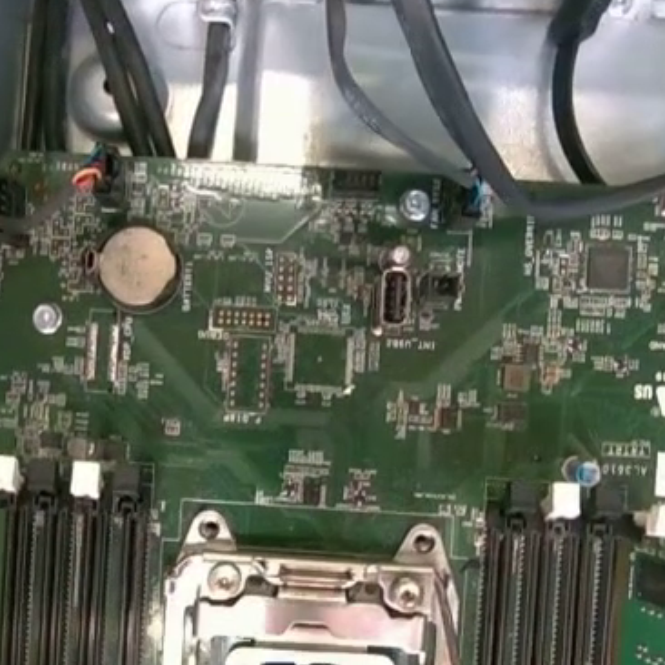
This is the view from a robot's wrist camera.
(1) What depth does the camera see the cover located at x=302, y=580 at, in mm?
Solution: 183
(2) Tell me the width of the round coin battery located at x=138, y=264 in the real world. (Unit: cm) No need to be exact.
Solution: 2
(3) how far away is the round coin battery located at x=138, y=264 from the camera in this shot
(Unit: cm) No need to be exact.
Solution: 18
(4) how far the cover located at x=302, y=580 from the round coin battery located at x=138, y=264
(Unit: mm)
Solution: 90
